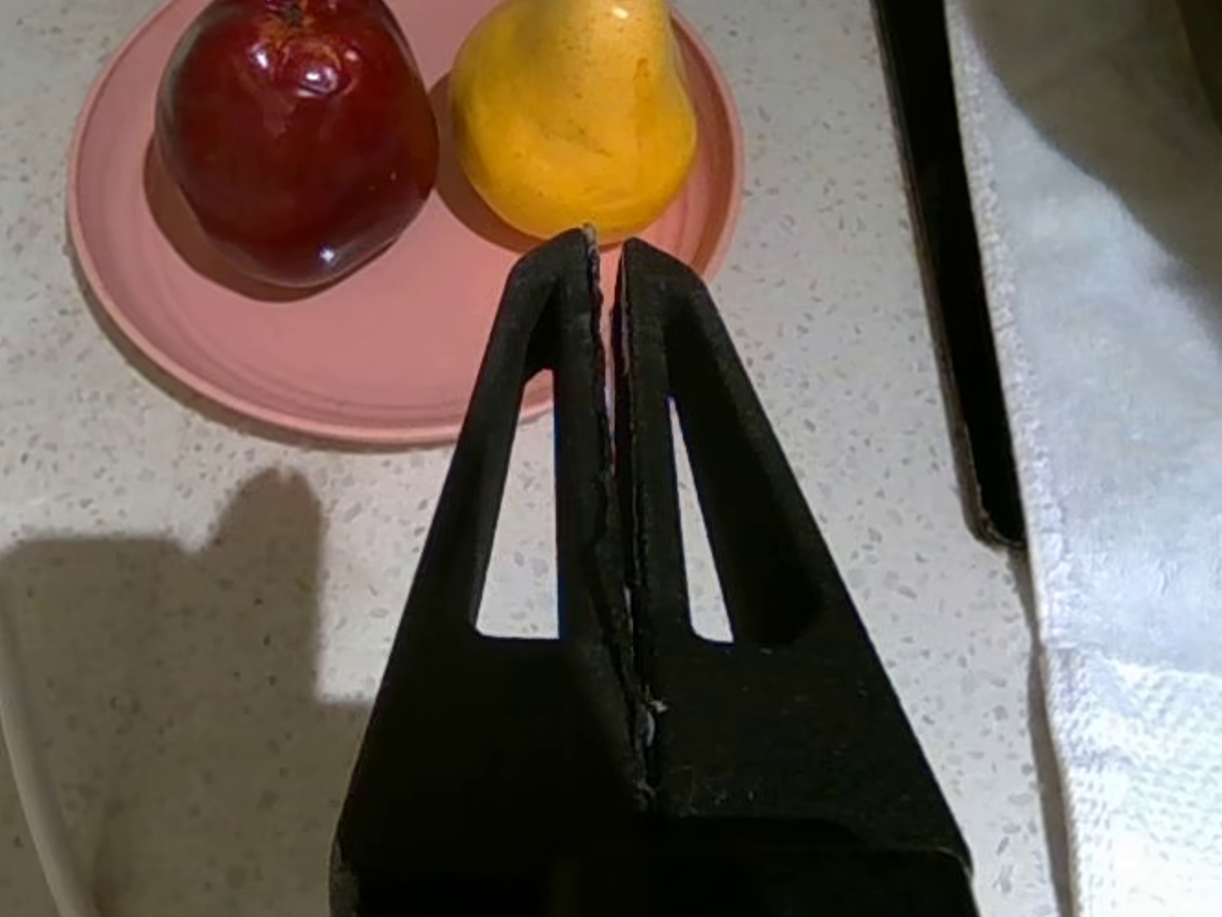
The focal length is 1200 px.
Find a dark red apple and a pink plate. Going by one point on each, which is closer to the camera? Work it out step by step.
Dark red apple: at (295, 129), depth ≈ 27.8 cm
Pink plate: at (345, 365), depth ≈ 32.0 cm
Depths: 27.8 < 32.0
Closer: dark red apple
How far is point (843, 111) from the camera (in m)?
0.389
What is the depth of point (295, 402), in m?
0.313
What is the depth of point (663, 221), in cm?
34.4
